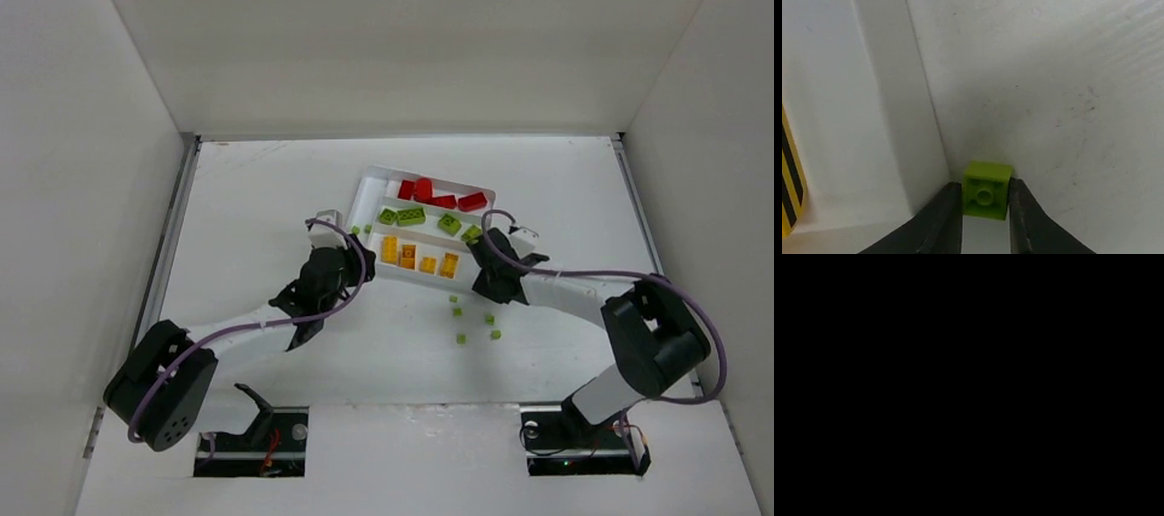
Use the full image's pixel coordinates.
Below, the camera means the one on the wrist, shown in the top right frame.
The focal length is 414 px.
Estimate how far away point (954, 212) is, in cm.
12.5
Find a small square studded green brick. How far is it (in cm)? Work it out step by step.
Location: (986, 187)
Edges: (981, 216), (989, 163)
Span in pixels = sqrt((989 - 981)^2 + (216 - 163)^2) = 54 px
Real span: about 1.9 cm
Depth = focal length * real span / span in pixels = 414 * 1.9 / 54 = 14.6 cm
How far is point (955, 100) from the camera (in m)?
0.15
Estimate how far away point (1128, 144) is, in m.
0.14
